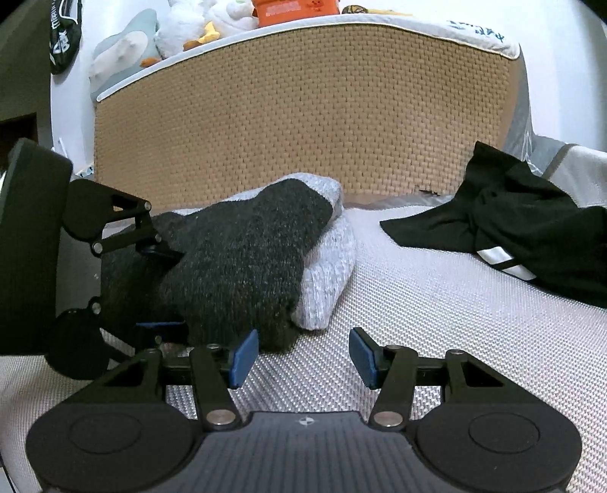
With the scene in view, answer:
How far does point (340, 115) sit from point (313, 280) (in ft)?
1.369

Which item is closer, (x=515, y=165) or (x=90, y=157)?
(x=515, y=165)

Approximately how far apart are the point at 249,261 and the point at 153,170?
59.5 centimetres

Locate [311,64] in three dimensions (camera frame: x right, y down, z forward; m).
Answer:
(0.016, -0.417, 0.475)

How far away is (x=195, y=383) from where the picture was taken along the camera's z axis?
0.068m

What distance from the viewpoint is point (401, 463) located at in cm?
4.1

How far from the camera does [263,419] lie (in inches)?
2.20

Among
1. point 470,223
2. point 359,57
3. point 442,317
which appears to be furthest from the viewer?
point 359,57

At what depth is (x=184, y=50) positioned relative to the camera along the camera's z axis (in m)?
0.532

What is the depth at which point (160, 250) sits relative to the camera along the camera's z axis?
9.13 inches

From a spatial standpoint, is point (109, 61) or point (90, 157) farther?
point (90, 157)

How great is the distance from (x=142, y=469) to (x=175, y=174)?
69.6 cm

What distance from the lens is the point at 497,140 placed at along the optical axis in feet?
1.457

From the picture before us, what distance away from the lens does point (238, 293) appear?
0.194 metres

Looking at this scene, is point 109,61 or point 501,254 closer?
point 501,254

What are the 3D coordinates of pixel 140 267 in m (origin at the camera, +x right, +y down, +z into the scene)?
(-0.149, 0.001, 0.226)

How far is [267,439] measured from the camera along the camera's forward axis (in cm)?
4.9

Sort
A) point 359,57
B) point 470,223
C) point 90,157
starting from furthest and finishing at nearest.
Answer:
point 90,157 > point 359,57 > point 470,223

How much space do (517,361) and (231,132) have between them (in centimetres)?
63.0

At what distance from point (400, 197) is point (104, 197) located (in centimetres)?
48.3

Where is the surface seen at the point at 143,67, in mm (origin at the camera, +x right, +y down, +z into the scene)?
(-451, -560, 550)

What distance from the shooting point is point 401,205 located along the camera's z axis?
1.616ft

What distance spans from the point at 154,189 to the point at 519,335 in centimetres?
77.7
